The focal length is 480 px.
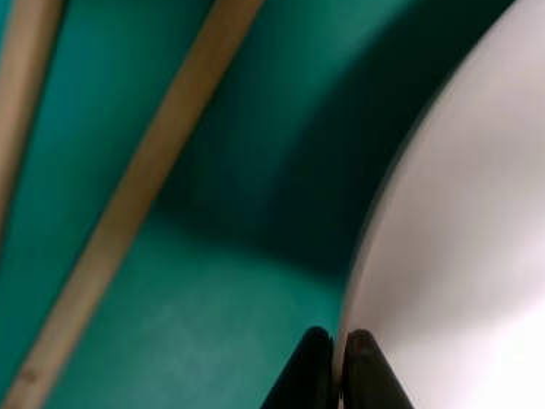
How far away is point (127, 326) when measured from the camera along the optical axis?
0.360ft

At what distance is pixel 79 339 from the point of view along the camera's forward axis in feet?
0.360

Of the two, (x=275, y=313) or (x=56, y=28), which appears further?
(x=275, y=313)

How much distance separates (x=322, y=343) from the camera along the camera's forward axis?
0.085m

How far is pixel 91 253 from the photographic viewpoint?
0.340 feet

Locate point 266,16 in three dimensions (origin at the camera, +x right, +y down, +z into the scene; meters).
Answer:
(-0.001, -0.035, 0.089)

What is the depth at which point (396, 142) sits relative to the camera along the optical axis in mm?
97

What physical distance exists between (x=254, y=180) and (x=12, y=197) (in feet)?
0.152

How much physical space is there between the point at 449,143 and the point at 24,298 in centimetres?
9.3

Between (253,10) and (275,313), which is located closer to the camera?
(253,10)

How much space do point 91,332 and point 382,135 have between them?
0.075 m

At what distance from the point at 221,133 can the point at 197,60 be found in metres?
0.015

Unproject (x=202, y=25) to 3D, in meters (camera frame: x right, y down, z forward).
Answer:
(-0.013, -0.034, 0.090)

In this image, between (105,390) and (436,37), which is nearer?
(436,37)

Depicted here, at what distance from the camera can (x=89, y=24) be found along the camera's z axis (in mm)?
88

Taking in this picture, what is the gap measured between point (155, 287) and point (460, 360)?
7.0 cm

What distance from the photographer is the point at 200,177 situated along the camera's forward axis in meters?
0.100

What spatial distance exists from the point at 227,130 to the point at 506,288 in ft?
0.230

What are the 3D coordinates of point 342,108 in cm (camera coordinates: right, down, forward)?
(1.4, -1.9, 9.5)

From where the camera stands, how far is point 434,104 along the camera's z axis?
9.2 centimetres

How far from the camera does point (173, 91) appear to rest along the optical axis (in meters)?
0.094
